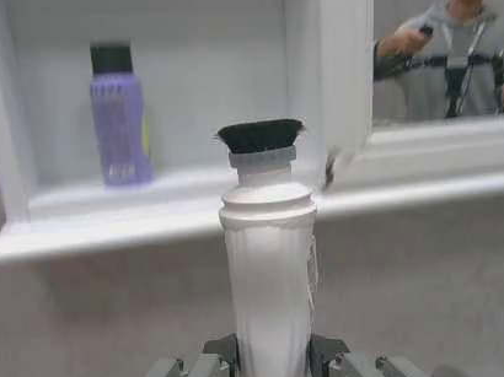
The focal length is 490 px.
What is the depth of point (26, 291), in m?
0.473
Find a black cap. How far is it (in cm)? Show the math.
Location: (112, 59)
Edges: (91, 59), (131, 57)
Apparent size = √((131 − 91)² + (59 − 57)²) = 40 px
True size ≈ 3.0 cm
Depth = focal length × true size / apparent size = 490 × 3.0 / 40 = 36.8 cm
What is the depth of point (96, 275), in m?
0.487
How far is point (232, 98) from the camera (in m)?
0.477
